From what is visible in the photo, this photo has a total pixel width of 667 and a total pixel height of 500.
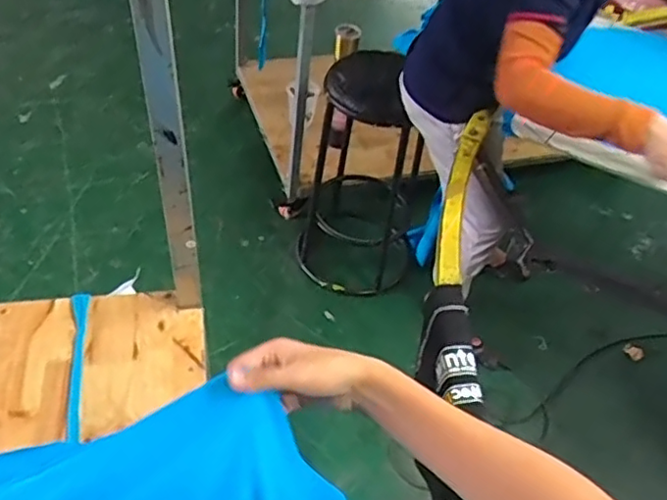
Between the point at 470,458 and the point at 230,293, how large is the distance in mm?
1378

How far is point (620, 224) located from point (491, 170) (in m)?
1.209

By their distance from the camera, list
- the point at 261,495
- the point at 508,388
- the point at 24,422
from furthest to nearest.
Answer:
the point at 508,388, the point at 24,422, the point at 261,495

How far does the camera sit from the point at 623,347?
203.3cm

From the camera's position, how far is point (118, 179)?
7.058 ft

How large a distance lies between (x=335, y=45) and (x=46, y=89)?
3.859 feet

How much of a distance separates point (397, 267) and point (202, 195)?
0.776 meters

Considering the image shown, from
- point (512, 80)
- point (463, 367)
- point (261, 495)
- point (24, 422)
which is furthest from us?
point (512, 80)

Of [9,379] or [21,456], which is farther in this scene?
[9,379]

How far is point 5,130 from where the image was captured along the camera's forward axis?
228.5 cm

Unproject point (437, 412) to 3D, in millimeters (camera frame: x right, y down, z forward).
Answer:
(89, 138, 530)

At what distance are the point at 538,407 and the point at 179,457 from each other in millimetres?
1509

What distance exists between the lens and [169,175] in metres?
0.664

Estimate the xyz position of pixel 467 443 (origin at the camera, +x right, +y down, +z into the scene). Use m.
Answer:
(0.111, 0.161, 0.519)

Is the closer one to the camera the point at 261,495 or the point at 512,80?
the point at 261,495

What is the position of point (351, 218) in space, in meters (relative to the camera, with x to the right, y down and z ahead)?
(0.060, -0.105, 2.055)

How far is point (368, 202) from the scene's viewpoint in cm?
196.7

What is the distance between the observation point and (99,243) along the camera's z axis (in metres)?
1.960

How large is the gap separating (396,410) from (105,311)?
452 millimetres

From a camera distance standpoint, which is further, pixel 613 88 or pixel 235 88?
pixel 235 88

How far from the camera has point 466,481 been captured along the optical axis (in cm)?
51.6

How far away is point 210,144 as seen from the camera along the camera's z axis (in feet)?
7.574

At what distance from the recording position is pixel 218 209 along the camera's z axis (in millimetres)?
2358
